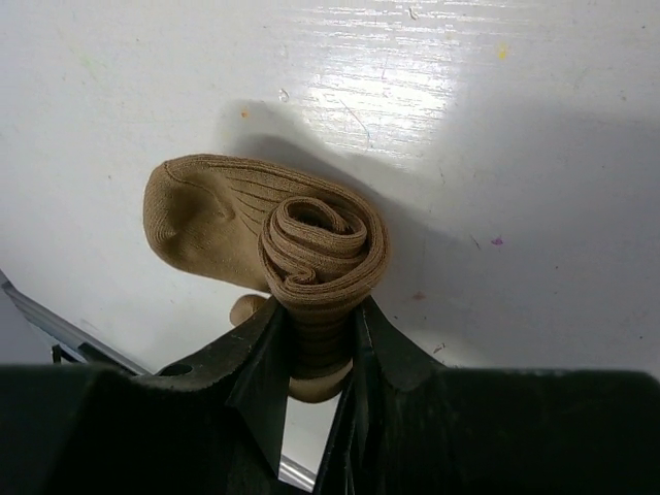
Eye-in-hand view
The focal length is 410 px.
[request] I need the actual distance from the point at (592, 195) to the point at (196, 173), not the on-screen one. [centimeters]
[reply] 12.1
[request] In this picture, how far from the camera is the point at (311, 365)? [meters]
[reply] 0.137
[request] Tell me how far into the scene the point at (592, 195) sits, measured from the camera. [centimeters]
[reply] 10.1
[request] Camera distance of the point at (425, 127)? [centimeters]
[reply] 11.4
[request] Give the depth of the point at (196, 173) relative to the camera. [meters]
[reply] 0.141
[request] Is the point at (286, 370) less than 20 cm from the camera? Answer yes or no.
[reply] yes
